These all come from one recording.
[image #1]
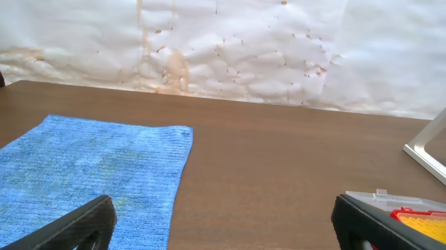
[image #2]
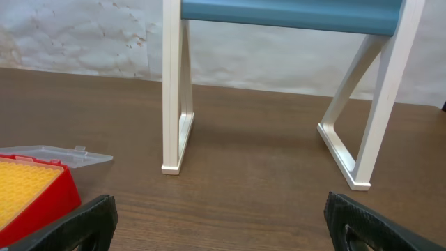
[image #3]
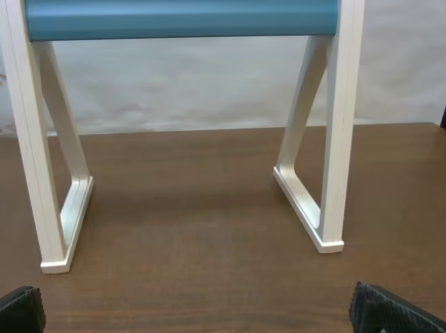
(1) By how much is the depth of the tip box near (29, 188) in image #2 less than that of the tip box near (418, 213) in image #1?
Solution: 4.5 centimetres
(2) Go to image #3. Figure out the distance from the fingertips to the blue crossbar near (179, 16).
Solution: around 24.8 centimetres
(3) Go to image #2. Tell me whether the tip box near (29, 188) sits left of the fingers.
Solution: yes
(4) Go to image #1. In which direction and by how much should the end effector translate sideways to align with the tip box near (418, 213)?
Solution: 23.8 centimetres to the right
